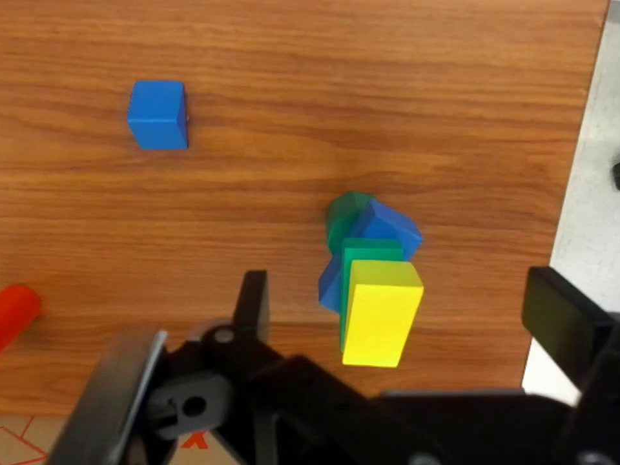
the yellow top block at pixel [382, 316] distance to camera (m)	0.227
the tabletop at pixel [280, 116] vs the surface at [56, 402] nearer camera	tabletop at pixel [280, 116]
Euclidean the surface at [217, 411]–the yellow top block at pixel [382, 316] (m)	0.125
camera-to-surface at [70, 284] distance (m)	0.348
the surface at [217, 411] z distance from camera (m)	0.116
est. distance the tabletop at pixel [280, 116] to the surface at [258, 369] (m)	0.228
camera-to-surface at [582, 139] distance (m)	1.071
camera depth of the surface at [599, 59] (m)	1.011
